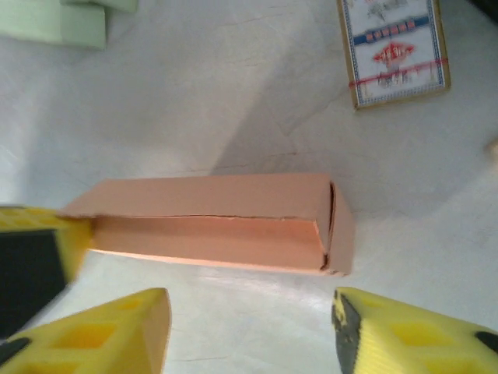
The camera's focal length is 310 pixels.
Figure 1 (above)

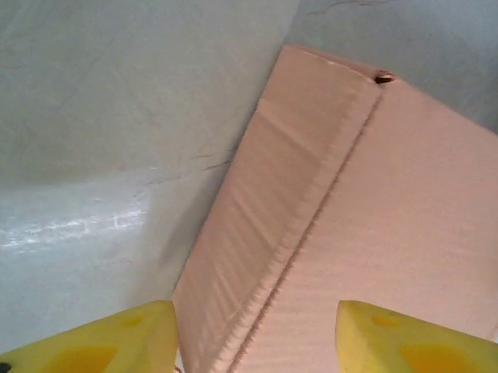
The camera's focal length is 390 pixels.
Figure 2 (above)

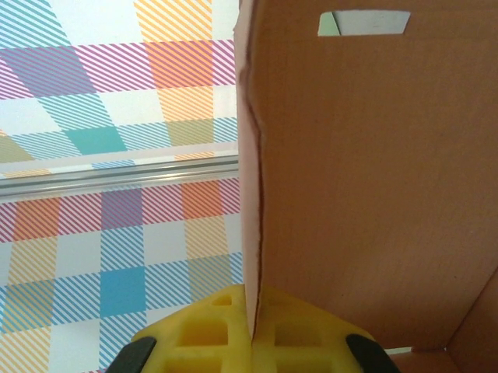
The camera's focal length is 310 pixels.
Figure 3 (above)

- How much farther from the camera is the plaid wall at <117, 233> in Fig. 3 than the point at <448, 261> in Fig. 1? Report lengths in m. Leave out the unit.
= 0.435
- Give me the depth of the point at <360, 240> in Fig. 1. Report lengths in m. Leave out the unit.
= 0.235
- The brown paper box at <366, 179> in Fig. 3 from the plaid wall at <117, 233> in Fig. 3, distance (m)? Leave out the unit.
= 0.625
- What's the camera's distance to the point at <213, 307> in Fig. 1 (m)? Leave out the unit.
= 0.287
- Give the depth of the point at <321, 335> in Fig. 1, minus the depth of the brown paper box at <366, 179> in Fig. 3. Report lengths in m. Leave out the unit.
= 0.129
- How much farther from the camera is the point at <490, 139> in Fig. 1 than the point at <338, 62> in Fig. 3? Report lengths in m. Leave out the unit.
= 0.103
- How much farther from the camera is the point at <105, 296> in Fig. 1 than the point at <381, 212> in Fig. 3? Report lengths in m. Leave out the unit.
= 0.204
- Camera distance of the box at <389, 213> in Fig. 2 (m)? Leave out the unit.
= 0.110
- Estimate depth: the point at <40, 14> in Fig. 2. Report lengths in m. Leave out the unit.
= 0.088
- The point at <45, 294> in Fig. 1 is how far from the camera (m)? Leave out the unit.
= 0.154
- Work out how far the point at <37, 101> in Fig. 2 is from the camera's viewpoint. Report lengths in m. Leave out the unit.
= 0.096
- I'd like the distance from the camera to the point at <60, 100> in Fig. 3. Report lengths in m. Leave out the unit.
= 0.468
